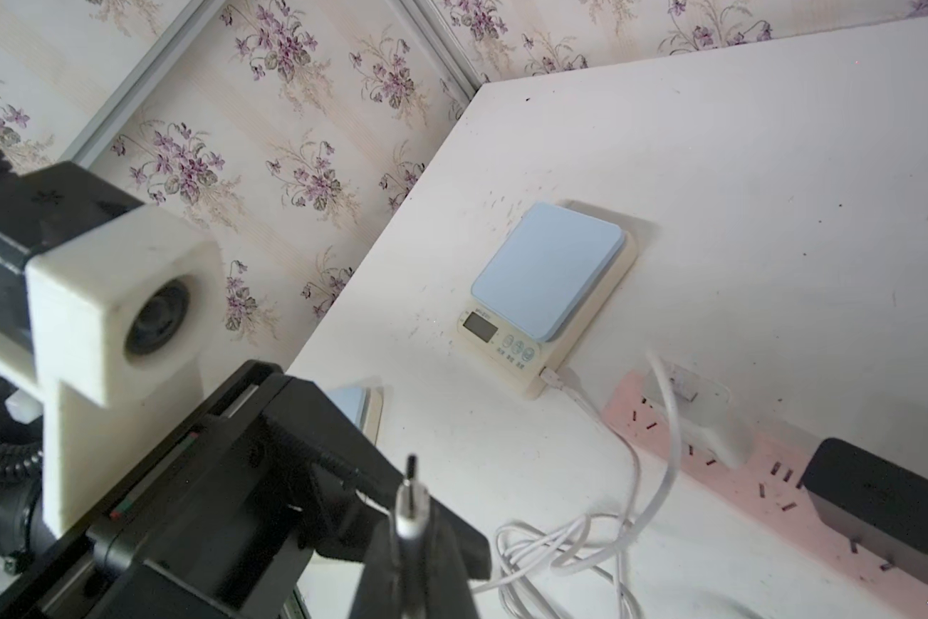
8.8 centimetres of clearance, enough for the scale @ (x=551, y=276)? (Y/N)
N.

